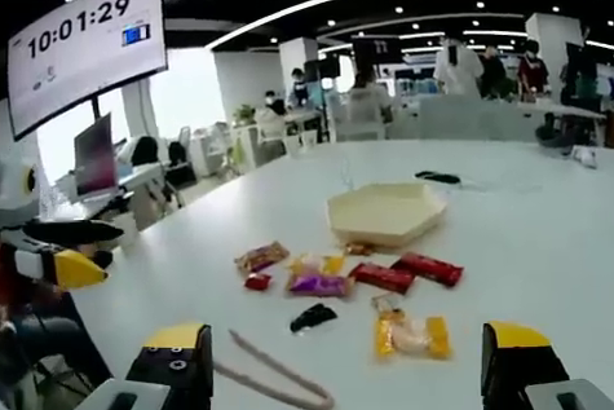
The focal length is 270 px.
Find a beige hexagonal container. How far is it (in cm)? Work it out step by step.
Position in the image: (387, 215)
Edges: (328, 214), (441, 214)
Apparent size = 441 - 328 = 113 px
Actual size ≈ 20.0 cm
Depth = focal length × actual size / apparent size = 270 × 20.0 / 113 = 47.8 cm
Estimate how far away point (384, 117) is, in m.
2.38
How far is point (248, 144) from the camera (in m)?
3.88
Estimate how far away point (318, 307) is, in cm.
29.7
